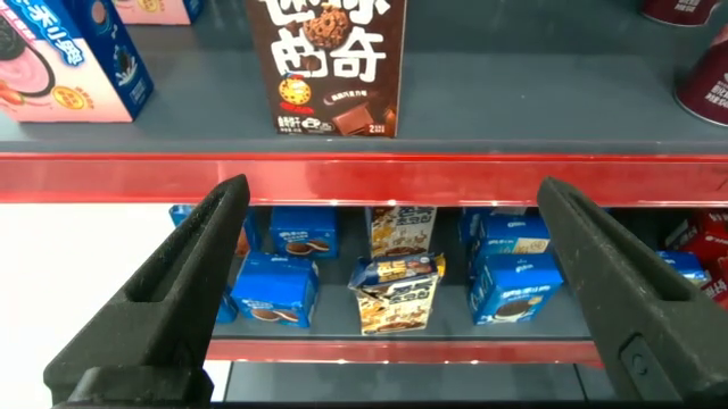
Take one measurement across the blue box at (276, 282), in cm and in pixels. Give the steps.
Real size ≈ 10.8 cm
Edge pixels: (269, 321), (281, 256)
Size in pixels = √((281 - 269)² + (321 - 256)²) = 66 px
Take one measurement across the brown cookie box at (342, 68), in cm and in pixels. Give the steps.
Real size ≈ 8.5 cm
Edge pixels: (262, 68), (399, 68)
Size in pixels = 399 - 262 = 137 px
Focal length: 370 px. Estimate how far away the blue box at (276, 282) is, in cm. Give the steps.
Distance = focal length · real size / size in pixels = 370 · 10.8 / 66 = 60.5 cm
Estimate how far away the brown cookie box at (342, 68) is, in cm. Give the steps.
Distance = focal length · real size / size in pixels = 370 · 8.5 / 137 = 23.0 cm
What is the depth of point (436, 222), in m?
0.719
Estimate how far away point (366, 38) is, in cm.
21.0
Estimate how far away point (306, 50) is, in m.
0.219
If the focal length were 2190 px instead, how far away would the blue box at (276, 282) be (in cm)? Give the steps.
Distance = focal length · real size / size in pixels = 2190 · 10.8 / 66 = 358.4 cm
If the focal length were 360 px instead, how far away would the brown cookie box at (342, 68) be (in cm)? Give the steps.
Distance = focal length · real size / size in pixels = 360 · 8.5 / 137 = 22.3 cm
